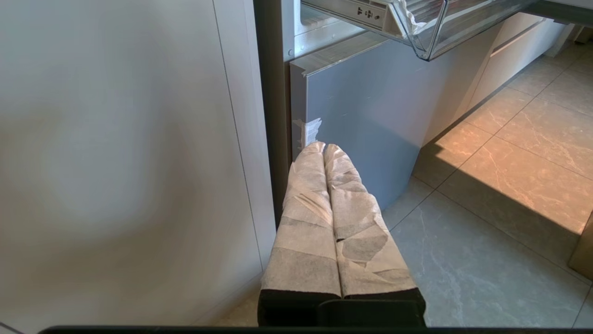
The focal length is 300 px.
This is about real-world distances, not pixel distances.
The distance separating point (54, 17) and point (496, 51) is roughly 1.640 meters.
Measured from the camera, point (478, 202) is 1.304 meters away.
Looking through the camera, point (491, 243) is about 1.165 meters away.
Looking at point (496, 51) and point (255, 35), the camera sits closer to point (255, 35).
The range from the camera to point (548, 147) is 1.542 meters.
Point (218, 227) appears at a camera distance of 0.715 meters.
